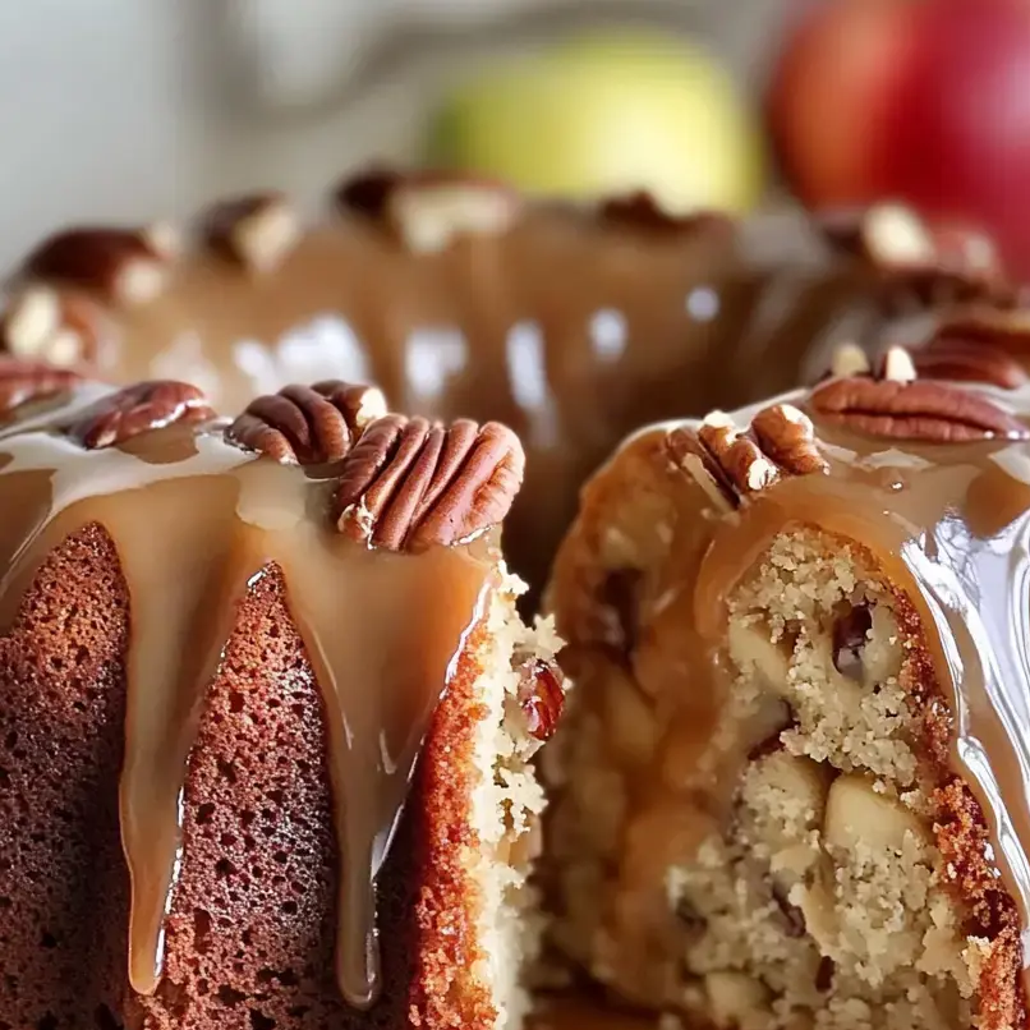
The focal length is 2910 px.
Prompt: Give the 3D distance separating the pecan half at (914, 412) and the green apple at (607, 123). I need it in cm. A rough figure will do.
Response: 26cm.

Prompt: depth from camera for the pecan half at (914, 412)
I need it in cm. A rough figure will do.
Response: 41cm.

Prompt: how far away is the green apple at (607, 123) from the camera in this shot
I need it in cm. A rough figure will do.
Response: 65cm.

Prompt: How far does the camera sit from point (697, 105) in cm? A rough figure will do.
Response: 66cm.

